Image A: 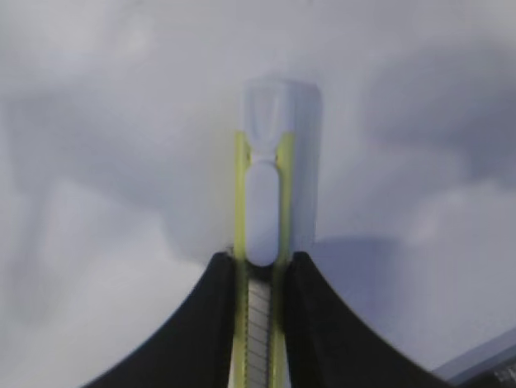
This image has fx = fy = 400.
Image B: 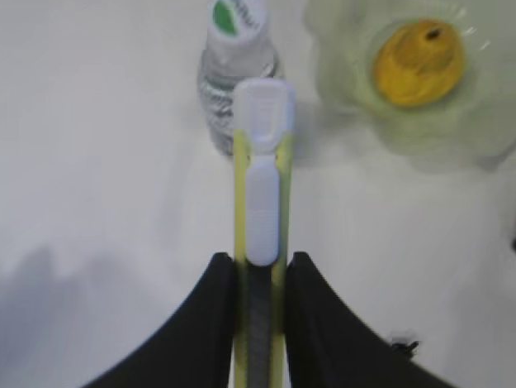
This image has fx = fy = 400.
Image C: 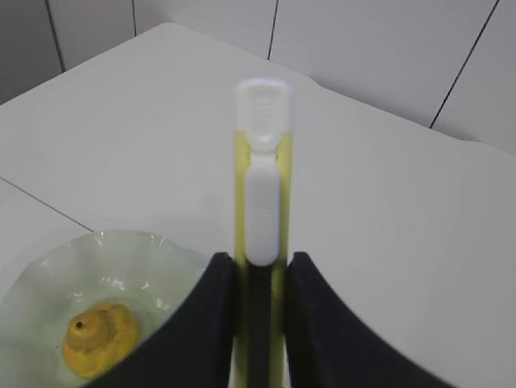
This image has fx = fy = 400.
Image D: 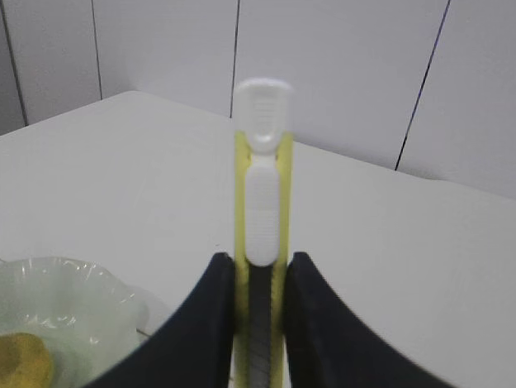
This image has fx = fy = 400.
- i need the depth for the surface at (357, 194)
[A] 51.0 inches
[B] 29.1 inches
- [B] 29.1 inches
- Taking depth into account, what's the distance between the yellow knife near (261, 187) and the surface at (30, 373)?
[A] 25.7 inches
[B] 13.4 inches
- [B] 13.4 inches
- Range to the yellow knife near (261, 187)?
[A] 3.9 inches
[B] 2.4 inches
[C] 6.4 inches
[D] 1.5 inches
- [A] 3.9 inches
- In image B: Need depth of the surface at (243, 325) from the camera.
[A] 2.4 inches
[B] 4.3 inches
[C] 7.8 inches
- [B] 4.3 inches
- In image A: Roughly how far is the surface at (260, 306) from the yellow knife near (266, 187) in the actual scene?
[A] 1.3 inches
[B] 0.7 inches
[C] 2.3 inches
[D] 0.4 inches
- [A] 1.3 inches
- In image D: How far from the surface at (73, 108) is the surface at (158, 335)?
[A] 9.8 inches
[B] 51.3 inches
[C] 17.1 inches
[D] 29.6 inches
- [B] 51.3 inches
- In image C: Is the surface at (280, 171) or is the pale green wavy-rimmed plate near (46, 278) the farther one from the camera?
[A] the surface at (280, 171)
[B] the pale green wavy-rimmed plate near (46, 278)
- [B] the pale green wavy-rimmed plate near (46, 278)
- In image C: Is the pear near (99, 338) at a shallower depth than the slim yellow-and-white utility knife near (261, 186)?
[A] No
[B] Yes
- [A] No
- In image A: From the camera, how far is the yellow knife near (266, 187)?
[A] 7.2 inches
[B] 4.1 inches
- [B] 4.1 inches
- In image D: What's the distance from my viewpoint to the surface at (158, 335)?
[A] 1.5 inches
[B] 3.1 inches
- [B] 3.1 inches
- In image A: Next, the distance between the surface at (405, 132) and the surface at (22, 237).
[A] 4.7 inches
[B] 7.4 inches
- [A] 4.7 inches
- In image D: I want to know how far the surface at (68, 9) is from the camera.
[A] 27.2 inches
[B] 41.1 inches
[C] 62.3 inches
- [B] 41.1 inches
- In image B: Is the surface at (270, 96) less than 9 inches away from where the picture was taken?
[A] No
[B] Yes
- [B] Yes
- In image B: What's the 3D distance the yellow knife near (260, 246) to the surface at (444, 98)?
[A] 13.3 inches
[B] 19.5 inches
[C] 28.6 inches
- [A] 13.3 inches
